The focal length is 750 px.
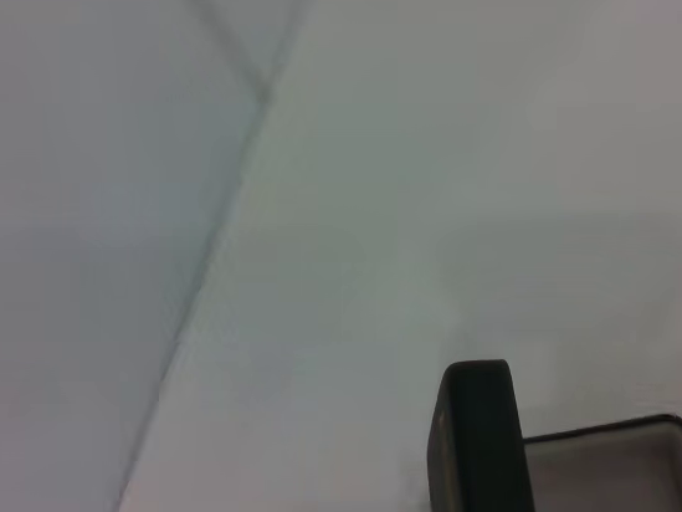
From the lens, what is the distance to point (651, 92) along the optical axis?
0.35 m

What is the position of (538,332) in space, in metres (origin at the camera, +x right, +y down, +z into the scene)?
(0.080, 0.031, 0.313)

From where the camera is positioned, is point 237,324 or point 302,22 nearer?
point 237,324

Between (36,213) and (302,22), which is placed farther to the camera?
(302,22)

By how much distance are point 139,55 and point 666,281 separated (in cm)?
23.9

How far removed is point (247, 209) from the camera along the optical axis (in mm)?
415

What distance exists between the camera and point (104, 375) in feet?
1.08

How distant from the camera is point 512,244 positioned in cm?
33.9

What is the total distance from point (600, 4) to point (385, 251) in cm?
16.9

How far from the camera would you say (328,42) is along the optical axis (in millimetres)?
461

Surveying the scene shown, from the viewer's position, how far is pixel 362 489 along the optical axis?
30.9cm

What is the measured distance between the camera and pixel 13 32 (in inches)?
10.78

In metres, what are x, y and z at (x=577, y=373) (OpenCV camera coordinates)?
(0.091, 0.045, 0.298)

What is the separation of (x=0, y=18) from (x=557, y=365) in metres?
0.25

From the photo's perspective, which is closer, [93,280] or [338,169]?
[93,280]

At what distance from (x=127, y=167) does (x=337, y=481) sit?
0.532ft

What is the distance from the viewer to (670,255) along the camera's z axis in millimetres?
307

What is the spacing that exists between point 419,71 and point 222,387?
7.89 inches

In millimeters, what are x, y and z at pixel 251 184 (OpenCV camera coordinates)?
(-50, -40, 423)

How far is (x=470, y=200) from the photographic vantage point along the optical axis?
1.182 feet

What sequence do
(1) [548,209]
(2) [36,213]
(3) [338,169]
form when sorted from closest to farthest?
(2) [36,213] → (1) [548,209] → (3) [338,169]

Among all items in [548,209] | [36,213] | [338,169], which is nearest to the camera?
[36,213]
